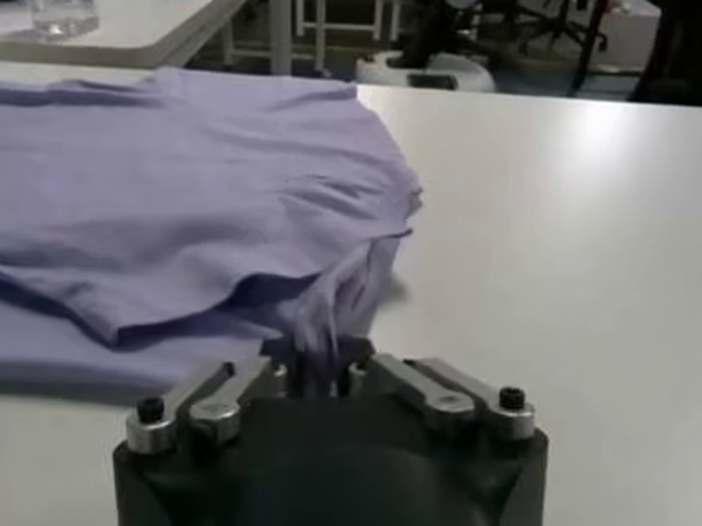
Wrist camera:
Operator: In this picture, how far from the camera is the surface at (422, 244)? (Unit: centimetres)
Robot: Roughly 29.4cm.
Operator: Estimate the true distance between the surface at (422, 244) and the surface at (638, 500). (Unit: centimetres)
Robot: Roughly 15.2cm.
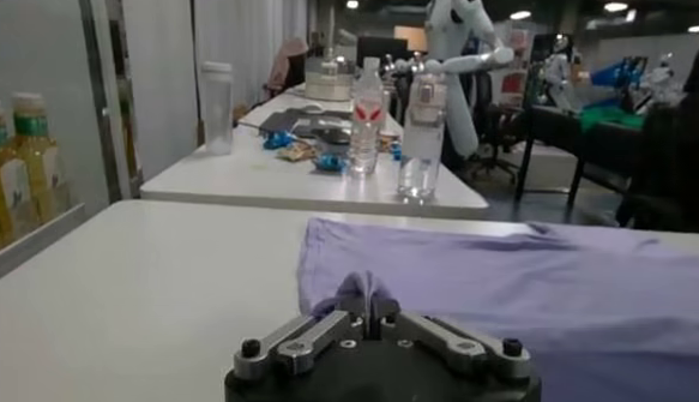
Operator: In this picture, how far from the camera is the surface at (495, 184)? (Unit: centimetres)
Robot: Roughly 370.4cm.
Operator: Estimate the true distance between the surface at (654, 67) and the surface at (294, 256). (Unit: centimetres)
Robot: Roughly 816.6cm.
